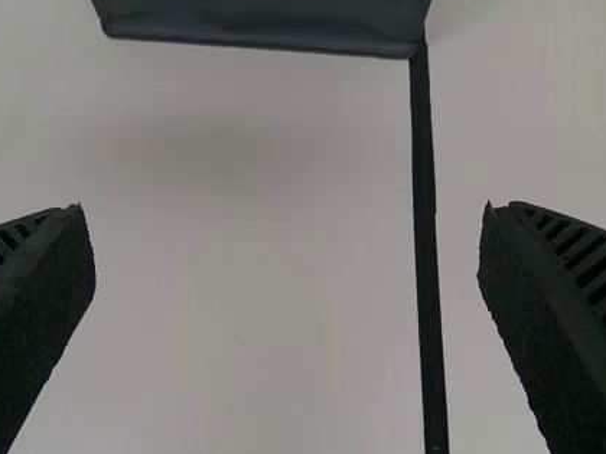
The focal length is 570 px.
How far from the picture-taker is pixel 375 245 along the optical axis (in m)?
0.45

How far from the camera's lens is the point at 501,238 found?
0.336 ft

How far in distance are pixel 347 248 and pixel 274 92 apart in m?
0.16

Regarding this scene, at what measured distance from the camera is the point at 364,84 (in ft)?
1.67

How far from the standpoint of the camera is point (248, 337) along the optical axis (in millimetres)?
426

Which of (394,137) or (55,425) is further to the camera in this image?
(394,137)

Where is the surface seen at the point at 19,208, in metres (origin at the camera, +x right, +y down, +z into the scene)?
(-0.226, -0.015, 0.459)

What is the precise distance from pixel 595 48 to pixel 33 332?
0.58 meters

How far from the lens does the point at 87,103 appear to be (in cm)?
49.4

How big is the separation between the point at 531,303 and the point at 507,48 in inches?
19.79

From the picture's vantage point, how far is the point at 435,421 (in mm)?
407

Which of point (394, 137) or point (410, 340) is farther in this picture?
point (394, 137)

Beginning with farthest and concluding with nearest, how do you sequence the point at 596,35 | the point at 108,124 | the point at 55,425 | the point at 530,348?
the point at 596,35
the point at 108,124
the point at 55,425
the point at 530,348

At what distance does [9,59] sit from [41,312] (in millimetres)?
497

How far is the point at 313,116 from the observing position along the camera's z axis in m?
0.50

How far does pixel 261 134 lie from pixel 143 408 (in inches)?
9.17

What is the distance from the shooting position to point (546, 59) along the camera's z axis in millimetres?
525

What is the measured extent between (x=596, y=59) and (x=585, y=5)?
0.07 meters

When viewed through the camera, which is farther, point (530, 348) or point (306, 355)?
point (306, 355)

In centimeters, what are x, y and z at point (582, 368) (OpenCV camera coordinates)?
(3.6, 1.8, 7.3)

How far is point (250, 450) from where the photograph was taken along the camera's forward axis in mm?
399

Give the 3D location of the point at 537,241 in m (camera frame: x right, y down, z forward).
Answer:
(0.041, 0.002, 0.097)

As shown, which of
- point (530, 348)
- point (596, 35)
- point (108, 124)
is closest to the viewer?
point (530, 348)
